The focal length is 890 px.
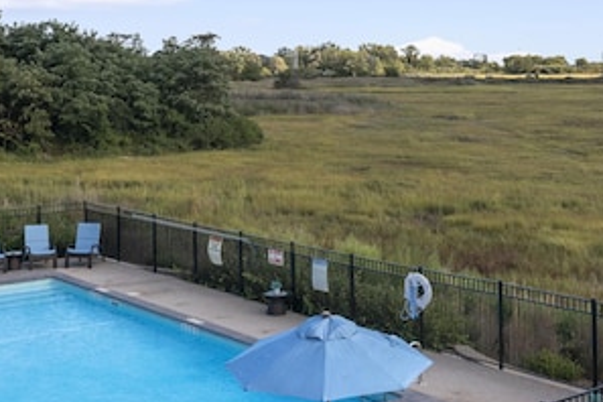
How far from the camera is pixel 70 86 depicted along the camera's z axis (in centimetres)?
4925

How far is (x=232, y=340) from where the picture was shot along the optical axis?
15758 mm

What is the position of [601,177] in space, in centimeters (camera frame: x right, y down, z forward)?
(1306, -103, 3901)

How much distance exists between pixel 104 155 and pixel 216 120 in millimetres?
7858

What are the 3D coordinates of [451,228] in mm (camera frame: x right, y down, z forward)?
(4413, 794, 26390)

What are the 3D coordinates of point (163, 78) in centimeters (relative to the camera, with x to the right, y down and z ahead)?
(-847, -754, 5442)

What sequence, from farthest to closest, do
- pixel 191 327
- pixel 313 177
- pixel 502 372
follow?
pixel 313 177, pixel 191 327, pixel 502 372

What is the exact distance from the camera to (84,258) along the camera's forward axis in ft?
72.1

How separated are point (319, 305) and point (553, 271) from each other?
22.2 ft

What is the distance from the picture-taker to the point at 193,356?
1584 centimetres

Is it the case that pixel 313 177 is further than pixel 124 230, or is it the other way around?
pixel 313 177

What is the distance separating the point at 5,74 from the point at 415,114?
3992 cm

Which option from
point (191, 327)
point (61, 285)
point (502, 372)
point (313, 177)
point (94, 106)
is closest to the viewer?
point (502, 372)

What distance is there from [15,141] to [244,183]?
1796 centimetres

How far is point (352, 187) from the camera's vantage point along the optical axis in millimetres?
34697

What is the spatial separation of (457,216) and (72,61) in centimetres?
2933

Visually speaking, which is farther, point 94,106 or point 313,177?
point 94,106

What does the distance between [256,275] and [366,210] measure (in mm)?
11222

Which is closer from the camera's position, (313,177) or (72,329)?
(72,329)

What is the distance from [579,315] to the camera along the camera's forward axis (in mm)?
14353

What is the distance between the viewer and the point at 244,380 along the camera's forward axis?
8.58 m

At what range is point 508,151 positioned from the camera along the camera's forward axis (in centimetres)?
5139

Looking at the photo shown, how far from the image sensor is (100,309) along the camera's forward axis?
18.7m
